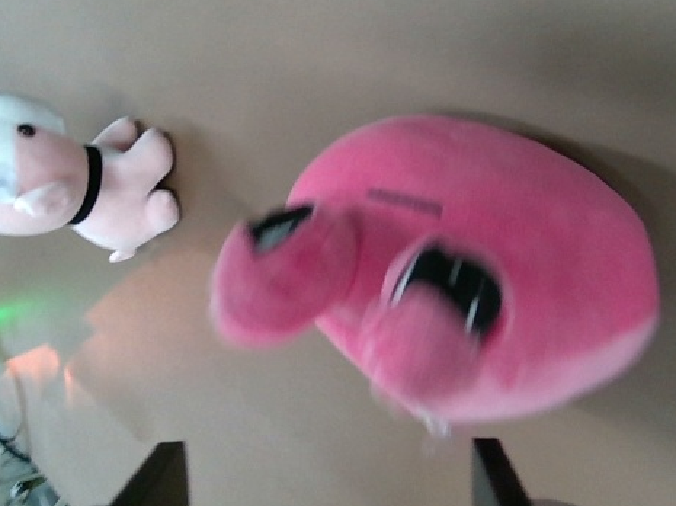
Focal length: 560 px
Q1. Hey, is the toy at pixel x=9, y=169 within 200 mm of your fingertips right now? True or false?
A1. False

